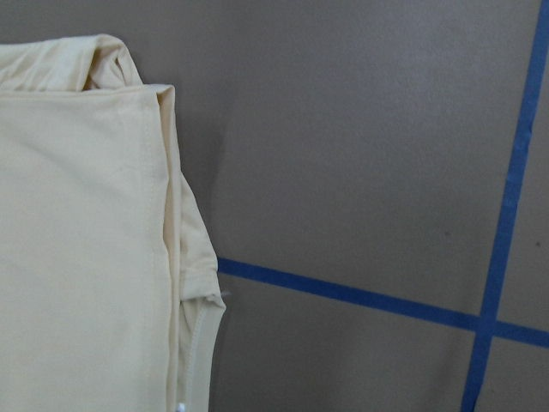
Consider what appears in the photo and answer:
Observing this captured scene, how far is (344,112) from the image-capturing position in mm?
264

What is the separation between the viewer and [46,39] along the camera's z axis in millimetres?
288

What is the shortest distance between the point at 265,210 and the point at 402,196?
0.293 ft

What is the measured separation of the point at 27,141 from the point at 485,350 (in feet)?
1.08

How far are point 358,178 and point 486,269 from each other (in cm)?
9.7

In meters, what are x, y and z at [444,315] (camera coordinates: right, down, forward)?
(0.106, 0.069, 0.247)

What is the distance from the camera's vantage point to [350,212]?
0.846 feet

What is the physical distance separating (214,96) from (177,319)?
0.15 meters

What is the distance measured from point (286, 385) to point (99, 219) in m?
0.16

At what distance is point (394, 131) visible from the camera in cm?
26.0

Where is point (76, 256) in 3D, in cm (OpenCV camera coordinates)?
(-13.2, 3.4, 26.4)

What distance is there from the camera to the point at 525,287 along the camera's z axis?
9.62 inches

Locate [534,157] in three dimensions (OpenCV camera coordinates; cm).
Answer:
(16.4, -3.0, 25.0)

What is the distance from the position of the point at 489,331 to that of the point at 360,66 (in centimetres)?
18.8

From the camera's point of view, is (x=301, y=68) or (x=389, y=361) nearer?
(x=389, y=361)

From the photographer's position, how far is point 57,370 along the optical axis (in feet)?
0.85

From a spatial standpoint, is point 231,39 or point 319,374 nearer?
point 319,374

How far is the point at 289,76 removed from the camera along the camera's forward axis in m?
0.27

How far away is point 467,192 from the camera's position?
25.2cm

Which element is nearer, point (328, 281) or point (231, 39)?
point (328, 281)

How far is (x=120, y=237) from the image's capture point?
26.1 cm
